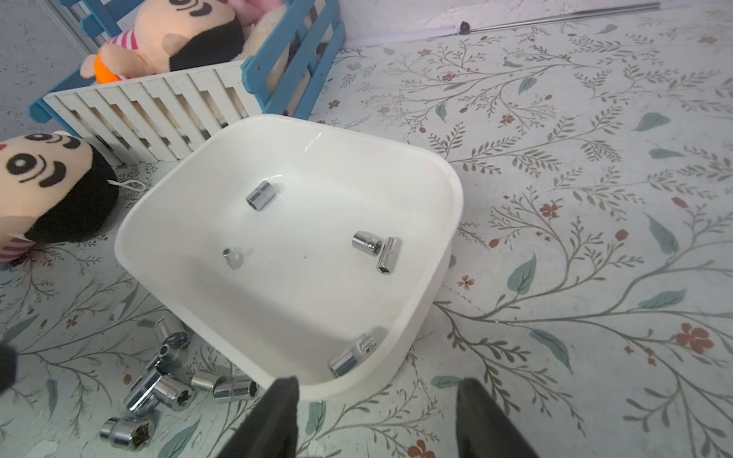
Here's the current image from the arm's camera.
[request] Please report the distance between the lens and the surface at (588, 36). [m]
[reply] Estimated at 0.37 m.
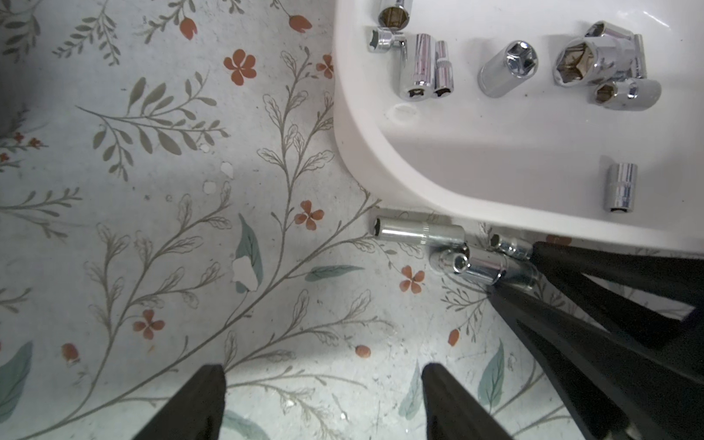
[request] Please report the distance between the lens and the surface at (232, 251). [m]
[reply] Estimated at 0.14 m.
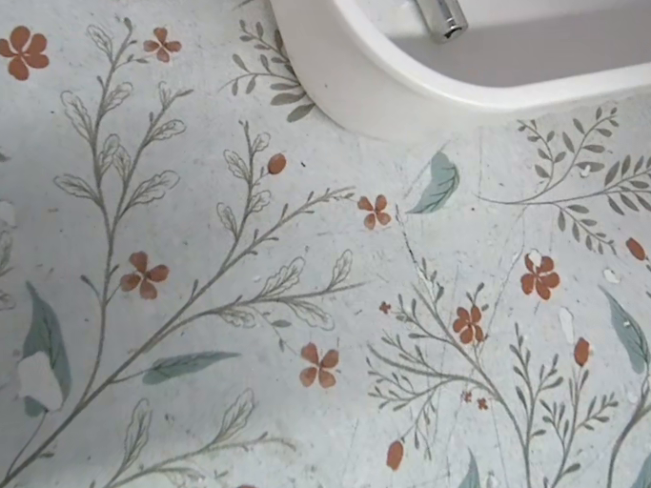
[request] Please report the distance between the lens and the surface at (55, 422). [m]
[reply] Estimated at 0.18 m.
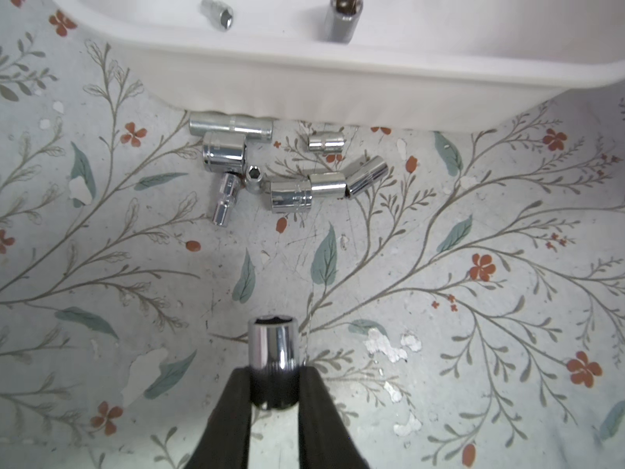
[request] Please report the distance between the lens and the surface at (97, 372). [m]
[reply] Estimated at 0.12 m.
